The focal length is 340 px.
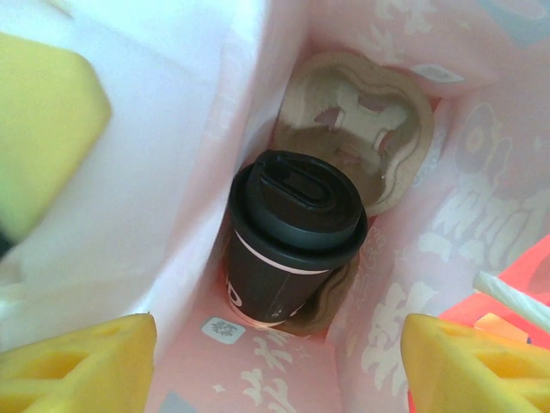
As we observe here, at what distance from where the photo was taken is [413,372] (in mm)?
86

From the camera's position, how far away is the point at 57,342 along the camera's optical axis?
0.073 metres

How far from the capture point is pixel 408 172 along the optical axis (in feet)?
0.710

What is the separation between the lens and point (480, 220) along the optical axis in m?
0.160

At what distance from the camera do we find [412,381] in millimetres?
87

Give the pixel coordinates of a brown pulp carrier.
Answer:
[361,129]

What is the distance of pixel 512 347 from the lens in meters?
0.071

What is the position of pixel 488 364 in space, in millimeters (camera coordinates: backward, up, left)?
(-71, -34, -45)

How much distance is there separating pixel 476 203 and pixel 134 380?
0.164 metres

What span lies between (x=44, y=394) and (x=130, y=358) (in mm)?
23

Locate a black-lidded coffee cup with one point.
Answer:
(292, 233)

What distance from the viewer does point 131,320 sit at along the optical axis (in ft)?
0.274

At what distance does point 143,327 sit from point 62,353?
0.060 feet

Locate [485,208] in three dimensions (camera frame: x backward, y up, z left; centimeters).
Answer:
(-16.1, -0.2, -10.0)

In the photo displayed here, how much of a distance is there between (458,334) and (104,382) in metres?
0.078

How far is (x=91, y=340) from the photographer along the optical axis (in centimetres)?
7.4
